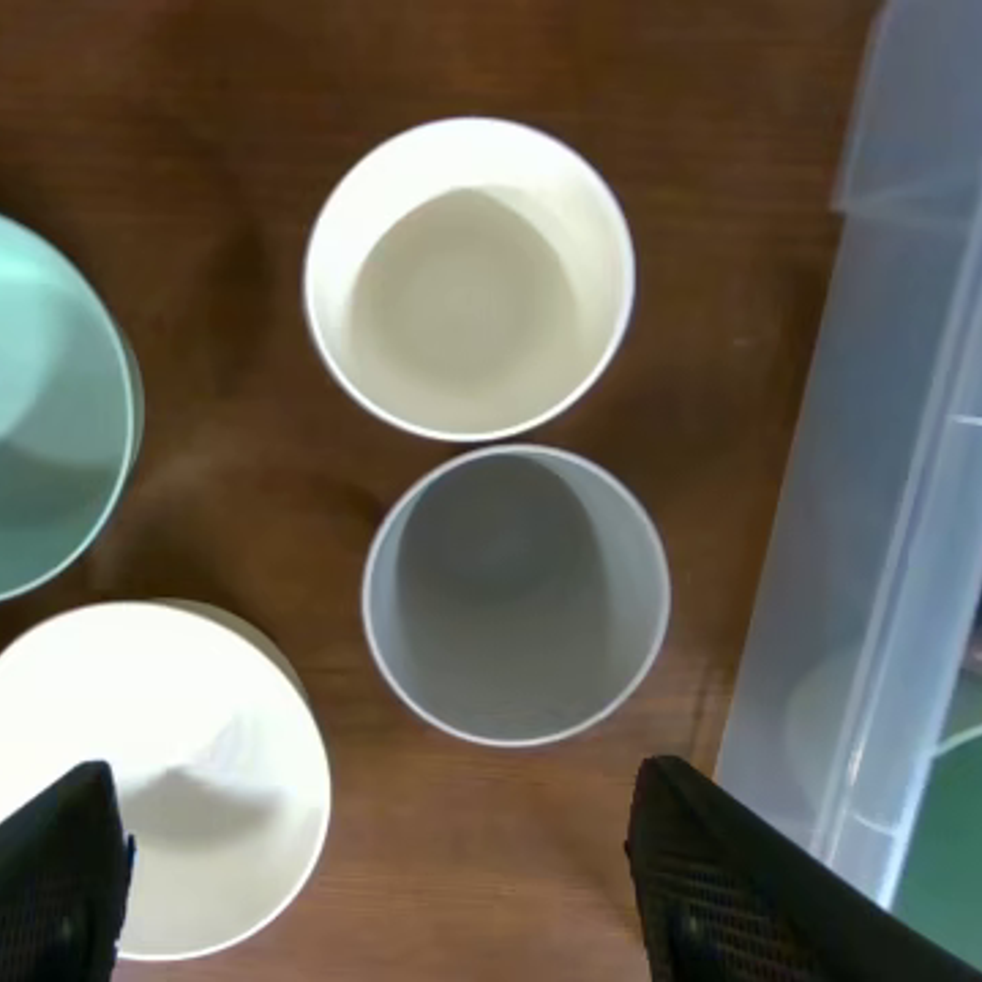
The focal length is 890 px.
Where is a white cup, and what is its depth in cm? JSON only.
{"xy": [473, 246], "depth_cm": 27.9}
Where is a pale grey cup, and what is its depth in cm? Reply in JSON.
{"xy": [514, 590], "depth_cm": 30.6}
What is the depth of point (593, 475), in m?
0.22
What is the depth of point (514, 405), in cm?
27.0
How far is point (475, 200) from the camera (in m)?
0.26
